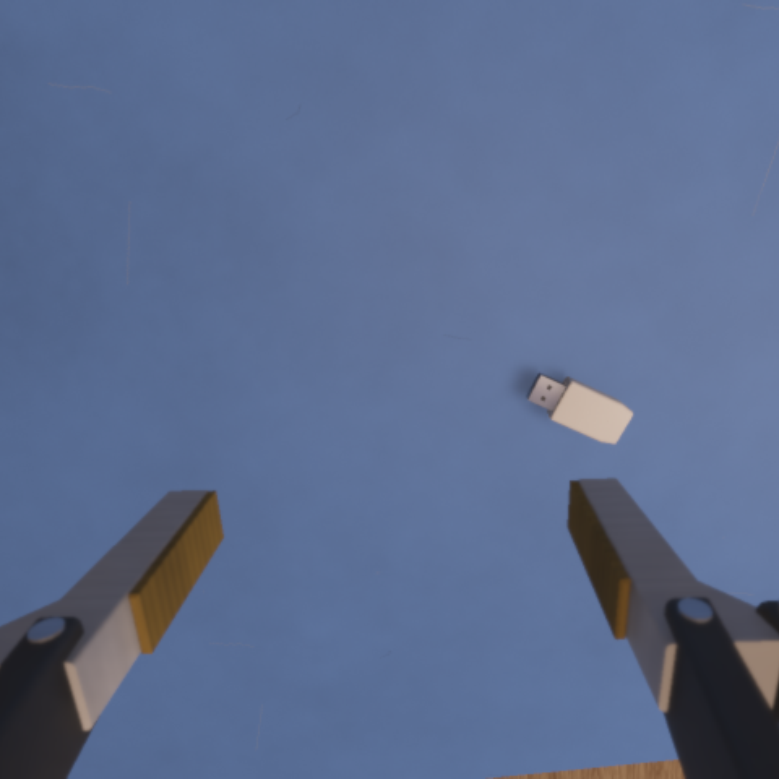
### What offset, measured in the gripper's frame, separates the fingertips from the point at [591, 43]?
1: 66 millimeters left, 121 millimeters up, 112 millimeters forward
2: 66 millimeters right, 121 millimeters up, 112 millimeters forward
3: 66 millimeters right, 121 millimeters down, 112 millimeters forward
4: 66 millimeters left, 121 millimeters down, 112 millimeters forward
2

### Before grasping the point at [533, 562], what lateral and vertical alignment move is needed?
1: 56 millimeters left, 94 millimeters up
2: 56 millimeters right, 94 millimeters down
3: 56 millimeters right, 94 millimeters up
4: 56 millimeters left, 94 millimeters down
2

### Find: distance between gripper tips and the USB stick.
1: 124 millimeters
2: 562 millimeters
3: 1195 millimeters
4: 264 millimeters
1

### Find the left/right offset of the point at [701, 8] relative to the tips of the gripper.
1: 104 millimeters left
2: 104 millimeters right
2

